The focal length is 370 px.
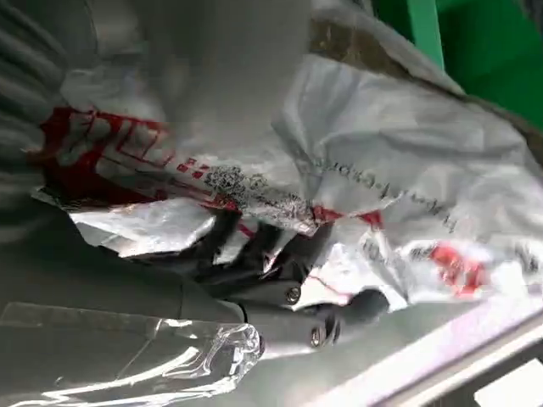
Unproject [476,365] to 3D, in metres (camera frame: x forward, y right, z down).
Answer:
(1.909, 1.109, 0.876)

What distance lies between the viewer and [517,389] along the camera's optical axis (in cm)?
190.8

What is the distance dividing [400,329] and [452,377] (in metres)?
1.732

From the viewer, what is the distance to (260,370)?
19.17 inches

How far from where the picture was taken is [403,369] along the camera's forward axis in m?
1.814

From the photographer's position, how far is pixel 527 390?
189.4cm

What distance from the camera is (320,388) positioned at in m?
0.551

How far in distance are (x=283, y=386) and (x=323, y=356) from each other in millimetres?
73

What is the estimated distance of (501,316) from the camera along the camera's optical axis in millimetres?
1880

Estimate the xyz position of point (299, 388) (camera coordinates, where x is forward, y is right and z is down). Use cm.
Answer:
(53.7, 4.2, 27.4)

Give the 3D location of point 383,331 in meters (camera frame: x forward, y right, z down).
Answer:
(0.536, 0.167, 0.191)

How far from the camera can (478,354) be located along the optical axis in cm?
191.9

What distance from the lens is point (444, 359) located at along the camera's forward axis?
190.3 centimetres

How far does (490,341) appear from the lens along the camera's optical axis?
195.7 cm
